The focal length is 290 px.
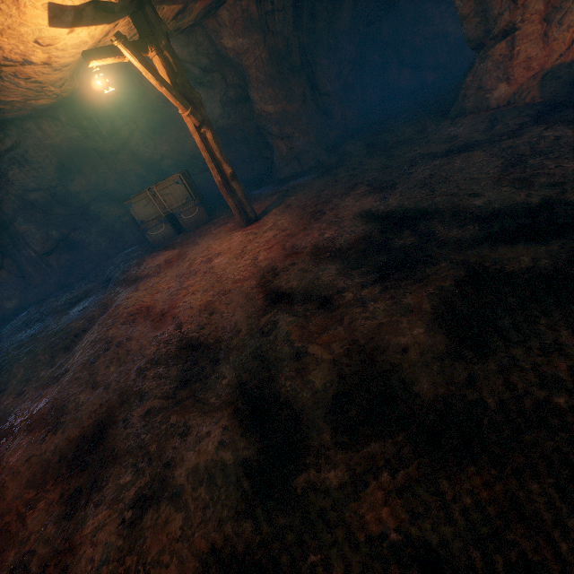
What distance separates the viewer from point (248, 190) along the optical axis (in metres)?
11.3

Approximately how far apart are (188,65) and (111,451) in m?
11.2

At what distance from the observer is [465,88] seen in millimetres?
7090

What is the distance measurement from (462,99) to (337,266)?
6.45 metres

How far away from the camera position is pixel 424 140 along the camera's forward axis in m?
7.42

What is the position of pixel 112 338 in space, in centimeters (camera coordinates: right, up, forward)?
(-308, -91, 507)

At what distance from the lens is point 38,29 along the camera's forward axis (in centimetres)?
479

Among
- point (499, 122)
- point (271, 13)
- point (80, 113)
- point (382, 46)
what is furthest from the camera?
point (382, 46)

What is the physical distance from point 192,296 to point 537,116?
7677 mm

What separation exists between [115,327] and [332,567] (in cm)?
516

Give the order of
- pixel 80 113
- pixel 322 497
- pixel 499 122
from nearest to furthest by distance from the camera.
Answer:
pixel 322 497
pixel 499 122
pixel 80 113

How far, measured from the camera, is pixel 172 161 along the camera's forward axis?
12469mm

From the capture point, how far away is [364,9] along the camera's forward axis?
11758 mm

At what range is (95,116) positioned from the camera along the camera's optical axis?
34.3 ft

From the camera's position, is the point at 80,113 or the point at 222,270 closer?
the point at 222,270

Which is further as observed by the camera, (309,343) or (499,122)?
(499,122)

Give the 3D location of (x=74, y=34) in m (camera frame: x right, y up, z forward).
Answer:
(-3.84, 4.57, 5.20)

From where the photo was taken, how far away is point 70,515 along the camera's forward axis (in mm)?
2660

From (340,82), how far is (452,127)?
26.9 ft

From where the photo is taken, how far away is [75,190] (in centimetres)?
1188

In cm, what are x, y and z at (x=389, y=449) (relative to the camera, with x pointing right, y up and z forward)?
(72, -114, 201)

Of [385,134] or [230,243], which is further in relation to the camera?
[385,134]

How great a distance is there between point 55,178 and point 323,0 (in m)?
11.8
